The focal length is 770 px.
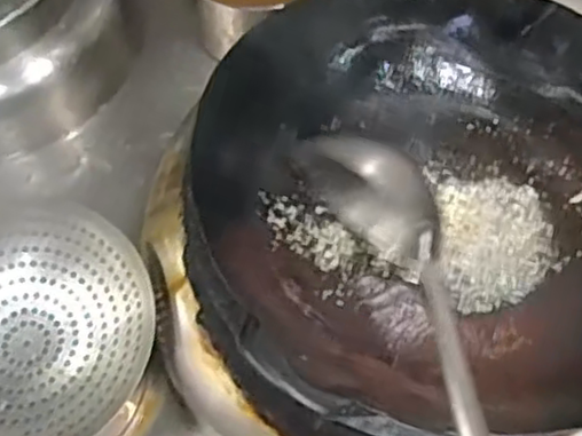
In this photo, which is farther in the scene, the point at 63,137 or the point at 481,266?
the point at 63,137

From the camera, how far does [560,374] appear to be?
57.8cm

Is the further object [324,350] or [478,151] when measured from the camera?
[478,151]

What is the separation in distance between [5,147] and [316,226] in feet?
1.463

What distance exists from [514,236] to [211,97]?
302 millimetres

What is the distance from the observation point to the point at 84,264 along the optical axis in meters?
0.759

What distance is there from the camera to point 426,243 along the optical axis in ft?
1.723

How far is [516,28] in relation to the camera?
2.404 feet

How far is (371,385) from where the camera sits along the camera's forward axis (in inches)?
23.04

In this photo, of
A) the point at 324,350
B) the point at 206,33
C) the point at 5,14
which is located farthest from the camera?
the point at 206,33

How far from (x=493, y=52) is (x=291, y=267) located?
304mm

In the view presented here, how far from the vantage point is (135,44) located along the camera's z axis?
0.982m

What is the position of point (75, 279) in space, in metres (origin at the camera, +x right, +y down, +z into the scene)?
(-0.200, 0.056, 0.762)

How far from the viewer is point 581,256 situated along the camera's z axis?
0.679m

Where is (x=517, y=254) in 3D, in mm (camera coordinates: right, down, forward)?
(207, 34, 690)

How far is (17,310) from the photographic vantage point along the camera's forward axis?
76.5cm

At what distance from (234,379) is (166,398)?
119mm

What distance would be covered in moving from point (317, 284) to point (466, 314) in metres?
0.133

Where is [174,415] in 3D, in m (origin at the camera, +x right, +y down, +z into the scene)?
(-0.108, 0.188, 0.775)

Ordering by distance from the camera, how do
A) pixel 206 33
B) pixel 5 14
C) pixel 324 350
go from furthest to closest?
pixel 206 33, pixel 5 14, pixel 324 350

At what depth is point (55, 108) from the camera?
36.90 inches

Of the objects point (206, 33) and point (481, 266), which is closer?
point (481, 266)

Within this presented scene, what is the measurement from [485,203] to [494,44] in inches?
6.43
